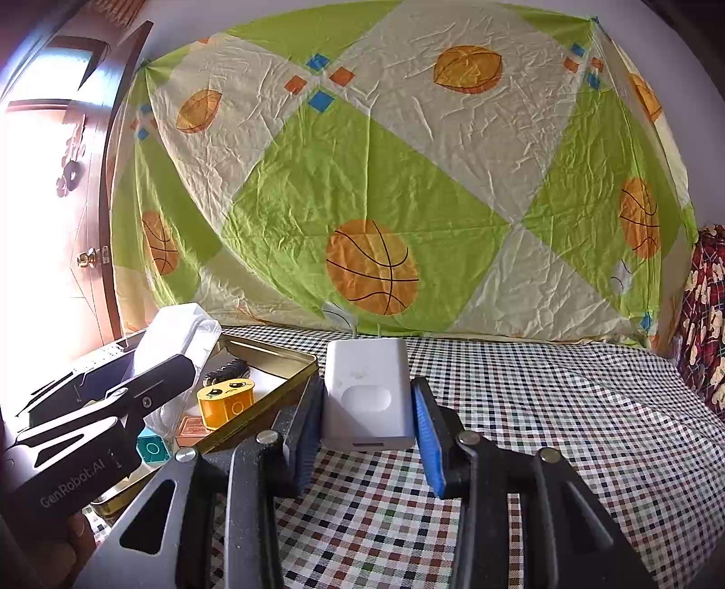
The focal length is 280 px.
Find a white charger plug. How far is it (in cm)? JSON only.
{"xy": [367, 392], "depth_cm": 10.9}
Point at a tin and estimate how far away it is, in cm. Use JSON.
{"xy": [272, 358], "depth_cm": 35.6}
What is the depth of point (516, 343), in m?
0.443
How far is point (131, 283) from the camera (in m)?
0.576
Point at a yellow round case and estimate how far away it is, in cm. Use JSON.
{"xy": [227, 401], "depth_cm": 21.9}
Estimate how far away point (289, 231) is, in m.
0.463
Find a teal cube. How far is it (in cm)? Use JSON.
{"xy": [153, 449], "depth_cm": 17.2}
